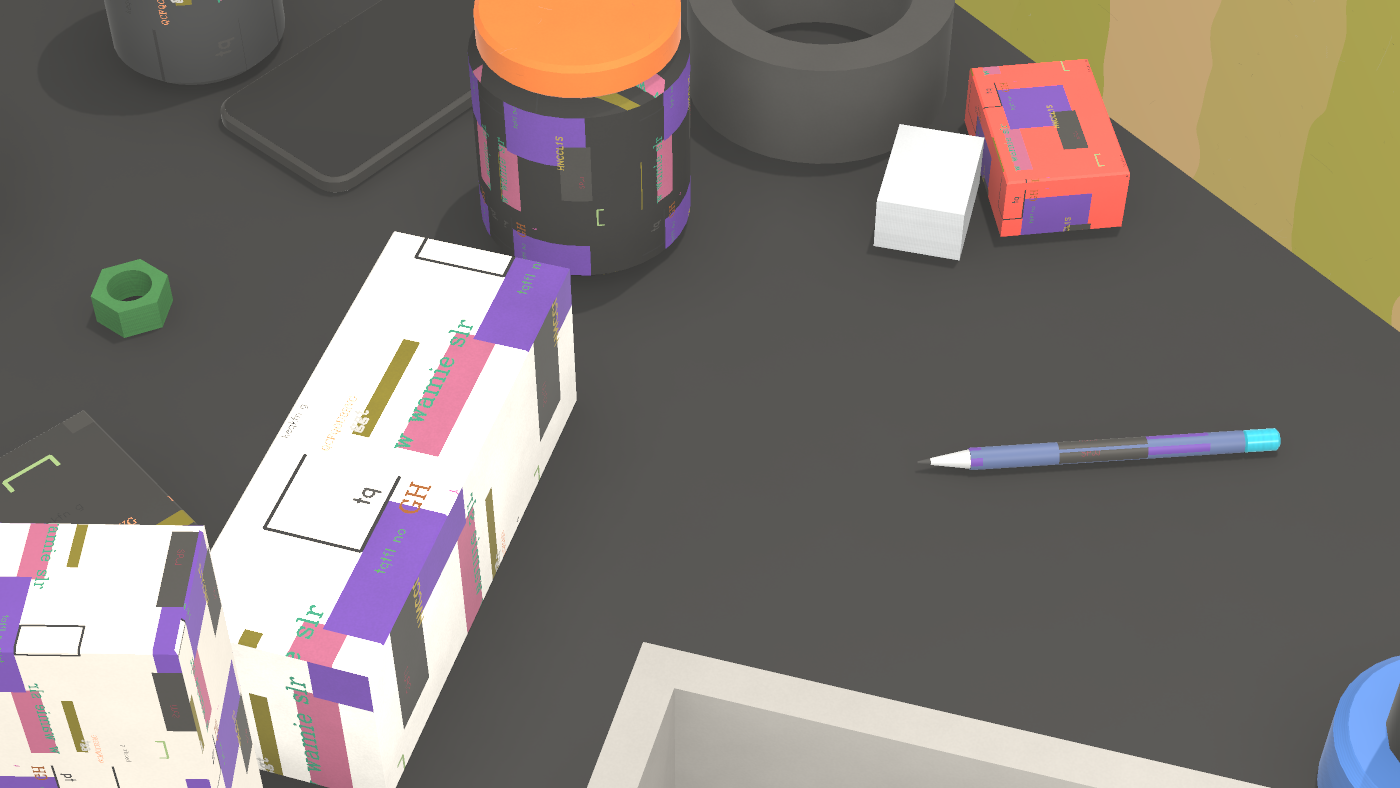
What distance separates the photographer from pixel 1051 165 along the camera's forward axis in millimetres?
952

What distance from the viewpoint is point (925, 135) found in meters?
0.972

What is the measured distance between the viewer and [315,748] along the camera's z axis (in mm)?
772

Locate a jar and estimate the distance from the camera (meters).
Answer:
(582, 129), 0.890 meters

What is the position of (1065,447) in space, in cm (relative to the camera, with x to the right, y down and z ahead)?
(13.1, 1.9, 87.9)

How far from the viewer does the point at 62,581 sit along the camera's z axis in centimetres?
59.4

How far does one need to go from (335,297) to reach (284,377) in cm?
4.5

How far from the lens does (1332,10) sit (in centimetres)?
117.2

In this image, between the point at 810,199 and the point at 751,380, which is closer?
the point at 751,380

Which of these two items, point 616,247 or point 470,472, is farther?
point 616,247

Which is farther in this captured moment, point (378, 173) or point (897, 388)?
point (378, 173)

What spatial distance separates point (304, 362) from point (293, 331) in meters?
0.017

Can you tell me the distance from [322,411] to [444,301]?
0.063 metres

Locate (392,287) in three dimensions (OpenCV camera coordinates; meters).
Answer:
(-0.106, -0.037, 0.849)

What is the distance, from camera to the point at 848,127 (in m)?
0.984

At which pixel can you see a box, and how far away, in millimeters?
[392, 505], 780 millimeters

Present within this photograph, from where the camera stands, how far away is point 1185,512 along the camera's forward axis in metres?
0.869

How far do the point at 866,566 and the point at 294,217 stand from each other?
11.12 inches

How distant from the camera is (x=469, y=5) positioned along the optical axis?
1.055m
